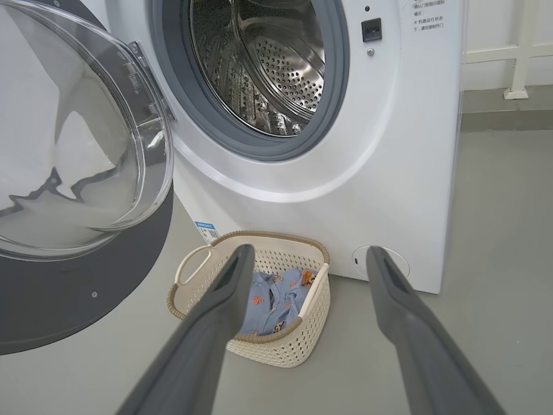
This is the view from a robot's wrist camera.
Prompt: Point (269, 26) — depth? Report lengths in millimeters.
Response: 651 mm

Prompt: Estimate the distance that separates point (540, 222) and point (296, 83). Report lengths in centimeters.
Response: 63.7 cm

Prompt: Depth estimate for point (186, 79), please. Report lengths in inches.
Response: 20.1 in

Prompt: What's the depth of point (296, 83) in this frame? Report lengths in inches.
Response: 27.3 in

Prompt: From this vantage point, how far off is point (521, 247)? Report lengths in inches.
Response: 21.4 in

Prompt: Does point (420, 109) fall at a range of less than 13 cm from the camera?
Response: No

